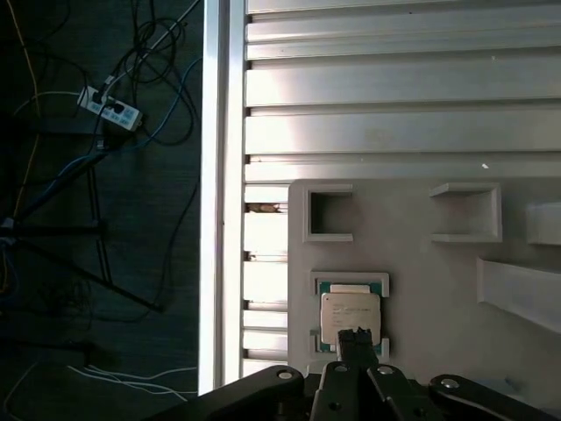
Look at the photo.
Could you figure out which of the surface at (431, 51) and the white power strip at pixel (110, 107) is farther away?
Of the surface at (431, 51) and the white power strip at pixel (110, 107), the one farther from the camera is the white power strip at pixel (110, 107).
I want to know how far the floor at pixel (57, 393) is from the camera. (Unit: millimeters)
Along the camera's viewing axis, the floor at pixel (57, 393) is 1192 mm out.
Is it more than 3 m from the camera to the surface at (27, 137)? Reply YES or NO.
NO
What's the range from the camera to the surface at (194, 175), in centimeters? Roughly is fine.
The camera sees the surface at (194, 175) at a depth of 114 cm.
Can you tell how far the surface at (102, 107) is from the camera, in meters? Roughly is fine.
From the viewpoint of this photo, the surface at (102, 107) is 1.15 m away.
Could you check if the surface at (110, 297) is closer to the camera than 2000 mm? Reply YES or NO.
YES
